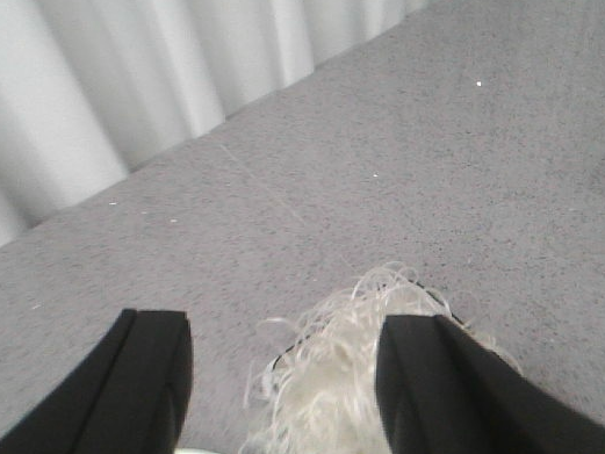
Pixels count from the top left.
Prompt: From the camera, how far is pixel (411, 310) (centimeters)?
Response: approx. 42.1 centimeters

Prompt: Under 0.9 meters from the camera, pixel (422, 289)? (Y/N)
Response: Y

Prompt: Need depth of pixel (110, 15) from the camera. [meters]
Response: approx. 0.536 meters

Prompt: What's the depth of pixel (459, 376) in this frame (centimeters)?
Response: approx. 9.5 centimeters

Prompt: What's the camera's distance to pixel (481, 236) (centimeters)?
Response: approx. 50.4 centimeters

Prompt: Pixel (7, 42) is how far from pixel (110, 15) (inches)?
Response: approx. 3.9 inches

